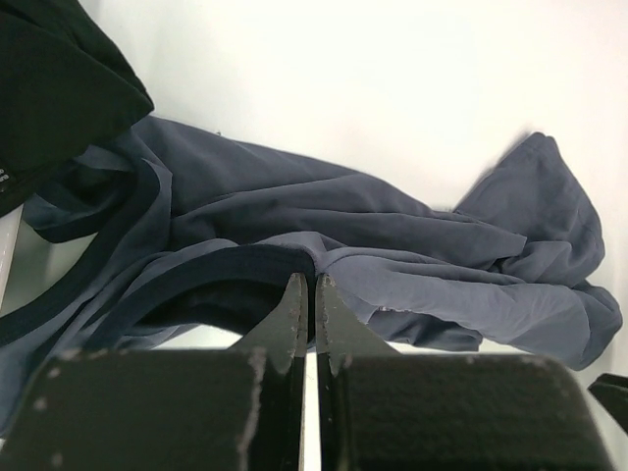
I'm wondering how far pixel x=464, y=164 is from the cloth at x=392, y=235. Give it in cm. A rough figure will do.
roughly 13 cm

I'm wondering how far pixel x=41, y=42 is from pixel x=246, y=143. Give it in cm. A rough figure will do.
roughly 16 cm

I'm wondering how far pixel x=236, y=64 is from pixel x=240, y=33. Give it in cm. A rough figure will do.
roughly 3 cm

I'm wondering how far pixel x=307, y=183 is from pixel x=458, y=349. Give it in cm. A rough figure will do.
roughly 21 cm

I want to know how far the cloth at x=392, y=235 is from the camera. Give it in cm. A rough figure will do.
About 34 cm.

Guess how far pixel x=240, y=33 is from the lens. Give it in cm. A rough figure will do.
That's 33 cm.

